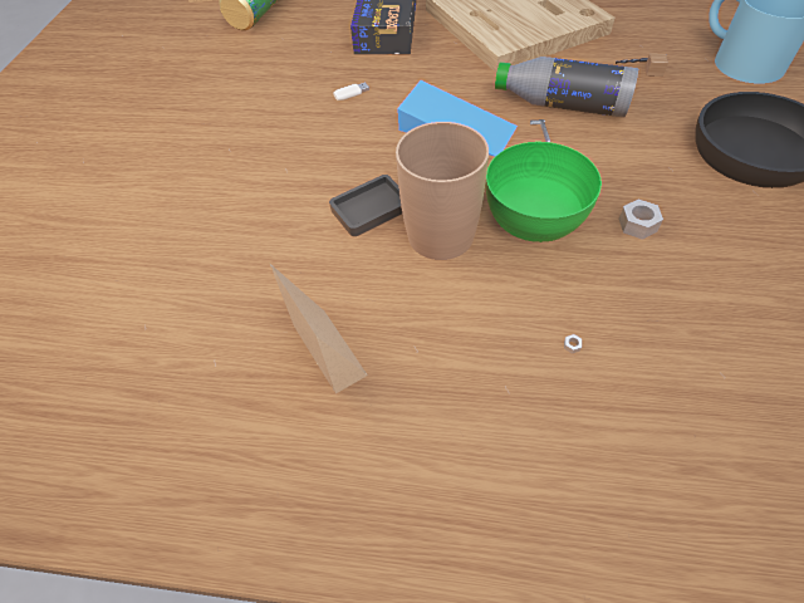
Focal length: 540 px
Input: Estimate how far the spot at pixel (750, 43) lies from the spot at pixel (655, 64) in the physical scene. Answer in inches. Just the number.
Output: 4
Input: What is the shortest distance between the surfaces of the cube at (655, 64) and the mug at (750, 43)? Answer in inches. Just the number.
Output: 3
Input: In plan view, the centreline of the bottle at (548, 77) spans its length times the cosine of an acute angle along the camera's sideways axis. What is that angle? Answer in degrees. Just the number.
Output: 18
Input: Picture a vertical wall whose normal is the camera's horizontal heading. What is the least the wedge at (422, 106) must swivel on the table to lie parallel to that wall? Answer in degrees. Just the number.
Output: 27
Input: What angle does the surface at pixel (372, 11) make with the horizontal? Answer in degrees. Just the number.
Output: 0
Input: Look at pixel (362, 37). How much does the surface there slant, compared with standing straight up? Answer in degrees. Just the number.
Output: 0
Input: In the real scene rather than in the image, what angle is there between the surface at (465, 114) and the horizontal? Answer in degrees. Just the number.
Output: 13
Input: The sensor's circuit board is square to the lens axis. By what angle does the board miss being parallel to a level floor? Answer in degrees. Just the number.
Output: 36
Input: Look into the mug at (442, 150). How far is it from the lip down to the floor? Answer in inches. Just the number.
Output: 4
